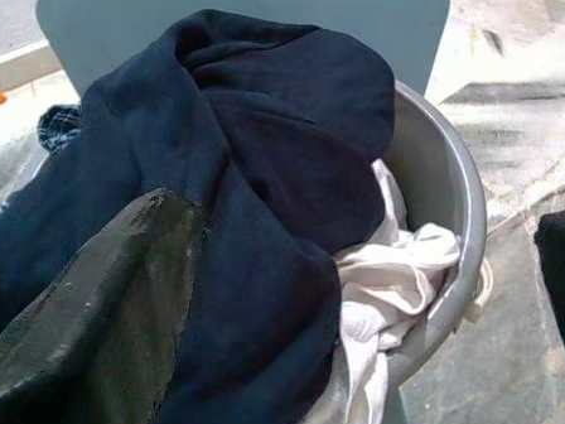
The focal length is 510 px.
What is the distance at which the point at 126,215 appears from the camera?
0.088 meters

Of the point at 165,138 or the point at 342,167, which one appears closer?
the point at 165,138

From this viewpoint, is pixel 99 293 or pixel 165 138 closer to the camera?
pixel 99 293

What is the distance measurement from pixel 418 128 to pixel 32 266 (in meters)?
0.290

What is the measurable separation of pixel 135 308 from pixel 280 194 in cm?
20.0

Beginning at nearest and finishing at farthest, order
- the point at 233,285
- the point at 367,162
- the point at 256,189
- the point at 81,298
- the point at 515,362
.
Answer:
1. the point at 81,298
2. the point at 233,285
3. the point at 256,189
4. the point at 367,162
5. the point at 515,362

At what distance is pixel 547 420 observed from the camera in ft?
2.555

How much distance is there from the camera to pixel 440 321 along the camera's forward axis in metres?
0.280

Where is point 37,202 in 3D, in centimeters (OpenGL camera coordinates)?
(-12.3, 0.5, -26.5)

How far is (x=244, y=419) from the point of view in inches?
8.92

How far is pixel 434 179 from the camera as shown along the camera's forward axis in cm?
38.1

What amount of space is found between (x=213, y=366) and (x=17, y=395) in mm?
175

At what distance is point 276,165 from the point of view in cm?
27.7

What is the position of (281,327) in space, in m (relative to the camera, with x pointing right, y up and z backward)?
(0.000, -0.052, -0.231)

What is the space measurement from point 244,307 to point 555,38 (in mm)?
1480

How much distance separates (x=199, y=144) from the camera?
0.253m

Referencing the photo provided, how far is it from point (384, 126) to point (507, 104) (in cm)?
104.3

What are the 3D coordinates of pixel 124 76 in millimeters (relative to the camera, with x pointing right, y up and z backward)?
(-85, 73, -278)

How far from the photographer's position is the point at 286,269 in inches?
9.23

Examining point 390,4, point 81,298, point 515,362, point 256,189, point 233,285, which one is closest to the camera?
point 81,298

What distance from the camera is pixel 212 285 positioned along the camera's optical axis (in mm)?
230

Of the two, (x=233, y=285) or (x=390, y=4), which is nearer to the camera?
(x=233, y=285)

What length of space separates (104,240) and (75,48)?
47.4cm
